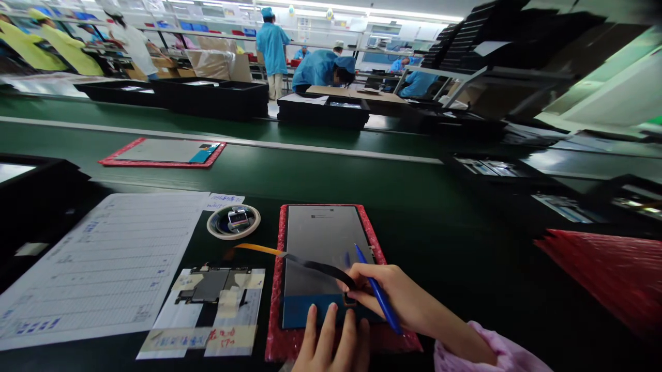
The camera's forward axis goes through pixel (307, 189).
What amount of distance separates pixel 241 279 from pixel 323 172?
431 millimetres

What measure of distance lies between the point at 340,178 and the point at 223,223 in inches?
15.51

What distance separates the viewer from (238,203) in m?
0.380

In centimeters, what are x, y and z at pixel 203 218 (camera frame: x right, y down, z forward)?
(-22.1, 8.2, 34.2)

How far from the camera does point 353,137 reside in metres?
0.831

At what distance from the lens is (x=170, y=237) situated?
304 mm

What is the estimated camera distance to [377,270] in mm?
212

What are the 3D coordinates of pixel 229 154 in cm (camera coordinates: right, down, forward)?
(-27.3, -16.0, 55.5)

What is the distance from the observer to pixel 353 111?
74.4cm

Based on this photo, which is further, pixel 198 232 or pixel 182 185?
pixel 182 185

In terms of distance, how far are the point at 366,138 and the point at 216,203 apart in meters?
0.823

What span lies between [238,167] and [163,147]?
0.997 ft

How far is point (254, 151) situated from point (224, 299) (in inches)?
20.77

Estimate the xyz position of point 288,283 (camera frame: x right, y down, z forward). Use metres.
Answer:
(-0.031, 0.196, 0.251)

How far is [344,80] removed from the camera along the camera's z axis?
1.776 metres

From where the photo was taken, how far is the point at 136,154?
20.59 inches

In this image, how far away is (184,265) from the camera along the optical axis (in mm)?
267

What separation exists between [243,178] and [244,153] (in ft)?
0.472

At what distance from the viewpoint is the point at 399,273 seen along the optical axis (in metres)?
0.207
